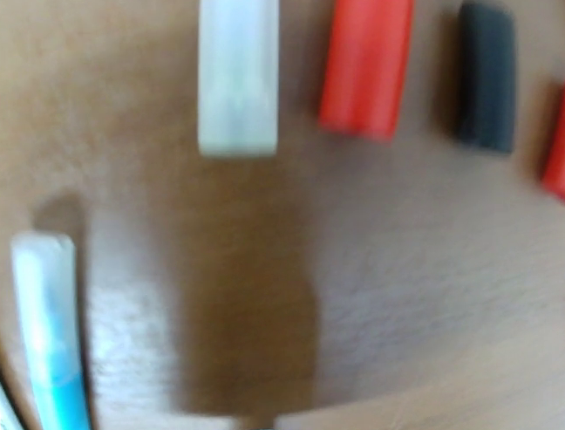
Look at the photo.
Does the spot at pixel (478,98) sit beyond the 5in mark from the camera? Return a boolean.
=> false
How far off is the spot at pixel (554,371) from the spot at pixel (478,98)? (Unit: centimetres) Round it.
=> 13cm
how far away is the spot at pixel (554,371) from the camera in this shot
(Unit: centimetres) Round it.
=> 12cm
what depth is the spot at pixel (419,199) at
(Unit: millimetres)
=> 87mm
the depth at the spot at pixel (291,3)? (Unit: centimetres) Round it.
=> 7cm
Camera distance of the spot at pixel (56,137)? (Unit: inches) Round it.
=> 3in
